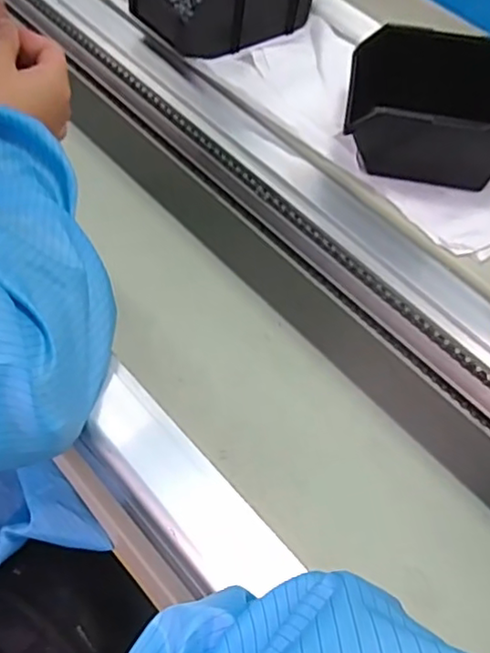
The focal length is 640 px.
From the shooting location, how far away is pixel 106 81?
674 mm

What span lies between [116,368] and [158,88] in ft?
1.024

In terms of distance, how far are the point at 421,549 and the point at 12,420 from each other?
32.8 centimetres

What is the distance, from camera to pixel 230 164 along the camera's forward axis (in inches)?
22.77

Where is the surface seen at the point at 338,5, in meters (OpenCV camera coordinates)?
(0.088, -0.305, 0.709)

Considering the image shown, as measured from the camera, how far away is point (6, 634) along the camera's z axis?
461mm

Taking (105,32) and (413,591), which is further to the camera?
(105,32)

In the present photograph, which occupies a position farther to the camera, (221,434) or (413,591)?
(221,434)

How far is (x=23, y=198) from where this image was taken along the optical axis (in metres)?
0.417

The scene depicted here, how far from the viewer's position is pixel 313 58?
65.4 centimetres

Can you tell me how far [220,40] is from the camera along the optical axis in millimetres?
635

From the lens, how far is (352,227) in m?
0.528

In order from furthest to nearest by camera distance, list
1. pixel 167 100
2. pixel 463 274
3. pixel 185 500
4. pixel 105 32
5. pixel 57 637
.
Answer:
pixel 105 32, pixel 167 100, pixel 463 274, pixel 57 637, pixel 185 500

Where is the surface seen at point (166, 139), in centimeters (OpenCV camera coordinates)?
(-7.5, -16.9, 63.6)

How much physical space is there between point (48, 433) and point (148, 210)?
1.203ft

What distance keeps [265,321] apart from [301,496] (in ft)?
0.582

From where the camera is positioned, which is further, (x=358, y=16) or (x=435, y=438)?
(x=358, y=16)

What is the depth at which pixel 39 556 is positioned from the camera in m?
0.532

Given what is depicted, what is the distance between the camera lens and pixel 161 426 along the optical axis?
0.390 meters

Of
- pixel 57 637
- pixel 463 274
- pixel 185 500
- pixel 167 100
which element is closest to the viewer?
pixel 185 500

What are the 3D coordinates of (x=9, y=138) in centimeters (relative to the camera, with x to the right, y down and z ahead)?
(-15.8, -12.2, 44.6)

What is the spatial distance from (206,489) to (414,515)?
0.208m
